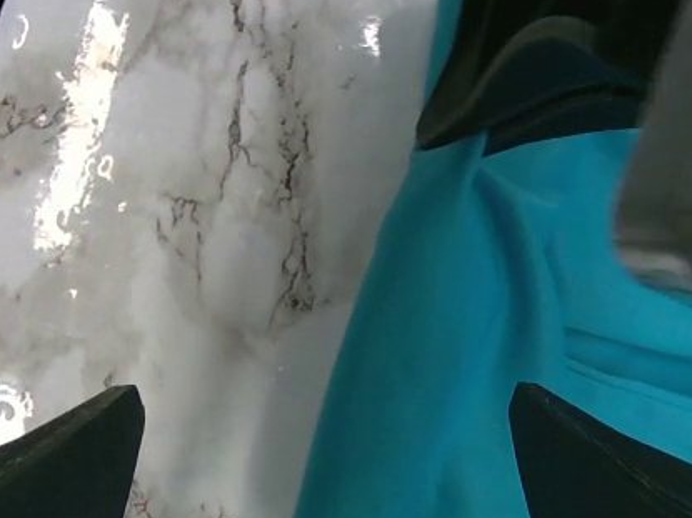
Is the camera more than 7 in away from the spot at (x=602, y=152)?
yes
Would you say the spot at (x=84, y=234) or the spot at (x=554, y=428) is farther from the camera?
spot at (x=84, y=234)
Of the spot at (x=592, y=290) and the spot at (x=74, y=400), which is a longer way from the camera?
spot at (x=592, y=290)
